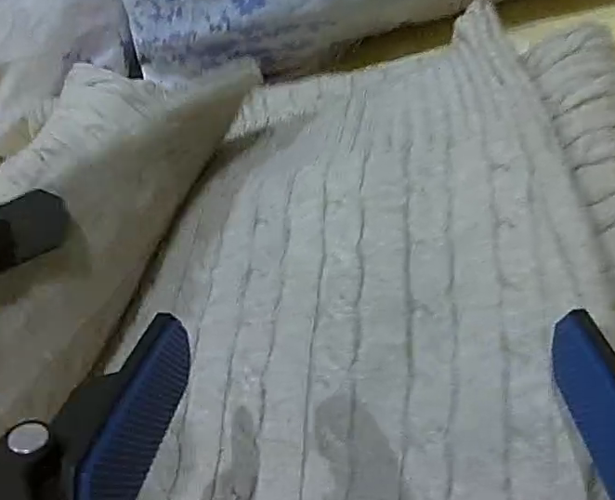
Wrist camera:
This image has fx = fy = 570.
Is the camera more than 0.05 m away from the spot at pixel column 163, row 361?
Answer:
yes
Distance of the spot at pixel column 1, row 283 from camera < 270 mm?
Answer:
yes
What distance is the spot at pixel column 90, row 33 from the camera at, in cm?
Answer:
approx. 30.4 cm
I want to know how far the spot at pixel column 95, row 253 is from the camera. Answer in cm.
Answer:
approx. 18.8 cm
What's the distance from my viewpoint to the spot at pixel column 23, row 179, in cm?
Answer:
approx. 19.0 cm
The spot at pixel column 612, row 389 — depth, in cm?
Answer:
approx. 8.3 cm
